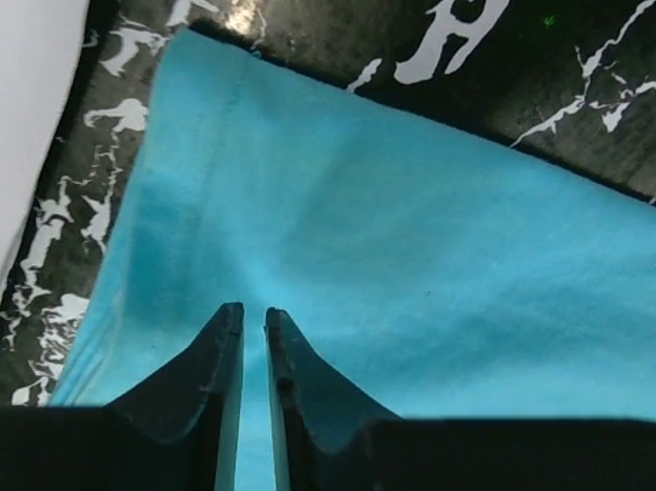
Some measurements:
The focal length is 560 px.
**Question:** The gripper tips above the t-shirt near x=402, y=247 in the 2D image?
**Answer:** No.

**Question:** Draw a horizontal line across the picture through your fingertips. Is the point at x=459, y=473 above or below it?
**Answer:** In the picture, the point at x=459, y=473 is below the fingertips.

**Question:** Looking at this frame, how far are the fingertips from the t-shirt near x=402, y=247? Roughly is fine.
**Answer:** Distance is 5 cm.

